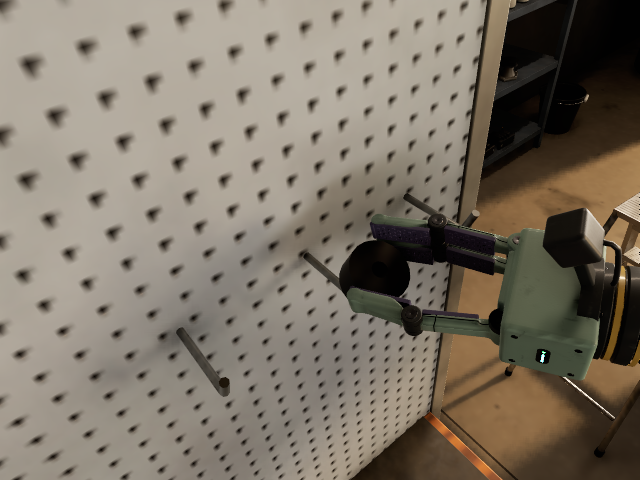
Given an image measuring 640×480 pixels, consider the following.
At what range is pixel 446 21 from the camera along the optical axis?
1.456 ft

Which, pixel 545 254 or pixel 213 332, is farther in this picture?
pixel 213 332

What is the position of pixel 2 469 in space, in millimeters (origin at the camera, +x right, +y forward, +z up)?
(-250, 382, -181)

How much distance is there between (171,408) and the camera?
47.4 centimetres

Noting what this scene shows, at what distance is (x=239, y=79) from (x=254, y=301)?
0.711 ft

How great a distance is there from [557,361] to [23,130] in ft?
1.142

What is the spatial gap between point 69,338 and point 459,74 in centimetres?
43.0

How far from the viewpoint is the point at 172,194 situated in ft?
1.161

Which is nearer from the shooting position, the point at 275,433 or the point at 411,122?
the point at 411,122

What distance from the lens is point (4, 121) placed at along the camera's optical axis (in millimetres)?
265

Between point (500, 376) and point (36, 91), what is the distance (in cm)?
202.2

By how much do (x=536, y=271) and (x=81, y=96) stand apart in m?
0.302

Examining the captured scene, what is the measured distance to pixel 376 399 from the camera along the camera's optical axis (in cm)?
78.4

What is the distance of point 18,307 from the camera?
0.323m

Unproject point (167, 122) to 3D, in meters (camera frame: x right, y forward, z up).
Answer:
(-0.102, 0.324, 0.078)

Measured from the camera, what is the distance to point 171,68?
1.008ft

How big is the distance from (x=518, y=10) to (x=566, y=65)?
69.10 inches

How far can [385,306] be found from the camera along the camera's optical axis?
351mm

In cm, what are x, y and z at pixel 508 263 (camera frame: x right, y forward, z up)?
(13.0, 33.4, -1.6)

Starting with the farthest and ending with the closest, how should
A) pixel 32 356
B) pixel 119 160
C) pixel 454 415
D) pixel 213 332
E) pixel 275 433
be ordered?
1. pixel 454 415
2. pixel 275 433
3. pixel 213 332
4. pixel 32 356
5. pixel 119 160

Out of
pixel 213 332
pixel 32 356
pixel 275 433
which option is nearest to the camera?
pixel 32 356

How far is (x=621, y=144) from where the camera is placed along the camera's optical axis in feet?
10.200
